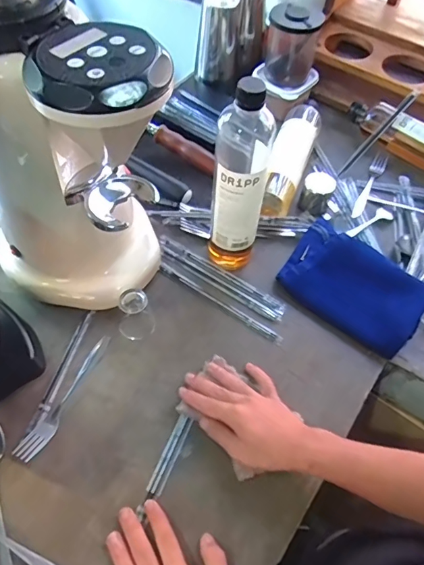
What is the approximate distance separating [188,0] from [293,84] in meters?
0.47

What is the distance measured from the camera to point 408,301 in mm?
605

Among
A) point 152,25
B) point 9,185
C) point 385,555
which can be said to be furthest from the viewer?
point 152,25

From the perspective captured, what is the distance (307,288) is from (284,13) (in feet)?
1.54

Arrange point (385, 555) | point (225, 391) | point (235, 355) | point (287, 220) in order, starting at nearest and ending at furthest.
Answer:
point (385, 555) < point (225, 391) < point (235, 355) < point (287, 220)

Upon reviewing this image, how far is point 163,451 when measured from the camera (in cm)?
51.6

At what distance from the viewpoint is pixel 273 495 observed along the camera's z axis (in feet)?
1.59

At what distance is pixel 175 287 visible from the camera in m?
0.64

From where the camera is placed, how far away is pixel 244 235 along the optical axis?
603 mm

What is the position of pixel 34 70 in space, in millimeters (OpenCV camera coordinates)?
(-134, -161, 341)

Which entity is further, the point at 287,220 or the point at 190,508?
the point at 287,220

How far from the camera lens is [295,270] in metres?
0.64

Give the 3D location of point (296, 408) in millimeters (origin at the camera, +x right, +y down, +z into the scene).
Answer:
(104, 155, 556)

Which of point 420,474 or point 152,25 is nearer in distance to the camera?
point 420,474

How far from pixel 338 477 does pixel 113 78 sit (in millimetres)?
411

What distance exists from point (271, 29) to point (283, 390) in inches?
23.22

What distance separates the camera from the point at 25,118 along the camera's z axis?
0.41m

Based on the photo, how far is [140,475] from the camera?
1.649 feet

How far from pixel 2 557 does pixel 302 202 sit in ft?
2.01

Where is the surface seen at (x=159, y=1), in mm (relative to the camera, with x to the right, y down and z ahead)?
(-136, -723, 1160)

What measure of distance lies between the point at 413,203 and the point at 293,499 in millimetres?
516

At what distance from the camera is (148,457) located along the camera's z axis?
0.51m

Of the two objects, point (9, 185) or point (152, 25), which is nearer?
point (9, 185)
